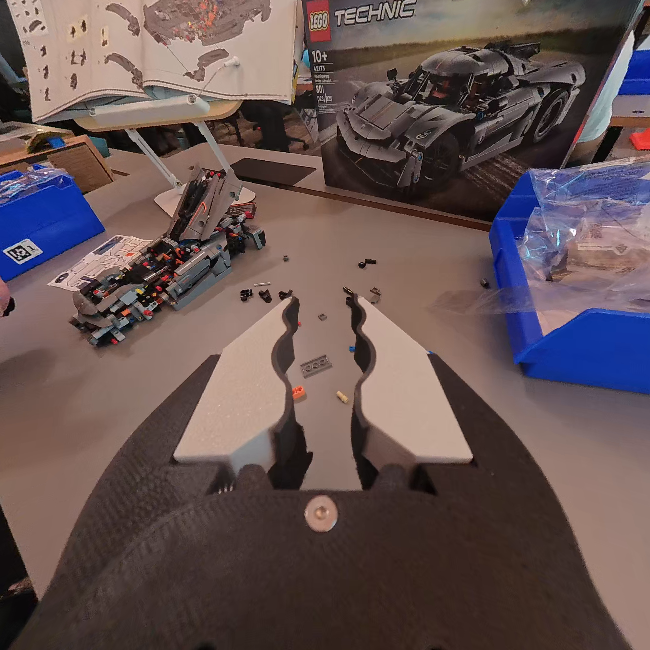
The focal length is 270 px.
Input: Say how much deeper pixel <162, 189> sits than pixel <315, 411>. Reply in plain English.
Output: The additional distance from the camera to pixel <162, 189>, beyond pixel <315, 411>, is 413 mm.
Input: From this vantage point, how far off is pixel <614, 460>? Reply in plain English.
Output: Looking through the camera, pixel <614, 460> is about 204 mm away.
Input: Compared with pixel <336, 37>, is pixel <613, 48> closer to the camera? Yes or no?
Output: yes
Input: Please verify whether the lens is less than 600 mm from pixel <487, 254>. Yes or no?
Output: yes
